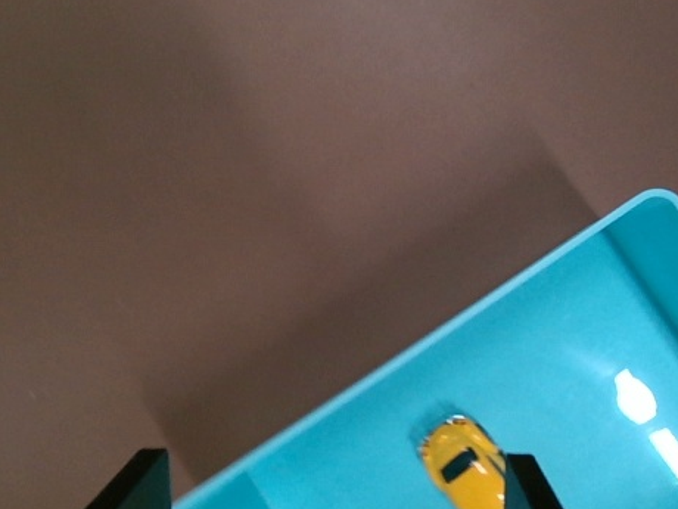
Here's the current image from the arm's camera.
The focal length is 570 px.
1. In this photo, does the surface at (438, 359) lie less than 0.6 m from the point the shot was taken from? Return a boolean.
True
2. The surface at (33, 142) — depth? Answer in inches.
Somewhere near 17.0 in.
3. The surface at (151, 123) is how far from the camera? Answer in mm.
Looks like 416 mm.
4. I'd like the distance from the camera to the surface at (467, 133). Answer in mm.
Somewhere near 377 mm.
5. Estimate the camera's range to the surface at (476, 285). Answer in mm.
It's 376 mm away.
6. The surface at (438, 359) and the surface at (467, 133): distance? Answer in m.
About 0.153 m.
